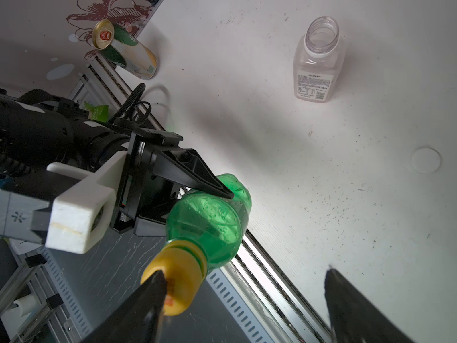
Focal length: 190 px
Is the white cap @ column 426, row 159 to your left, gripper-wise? no
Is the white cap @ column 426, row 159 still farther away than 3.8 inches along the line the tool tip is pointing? yes
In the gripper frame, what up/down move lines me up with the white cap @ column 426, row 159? down: 1.7 inches
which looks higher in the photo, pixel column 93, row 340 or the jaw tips the jaw tips
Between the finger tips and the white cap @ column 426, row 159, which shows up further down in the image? the finger tips
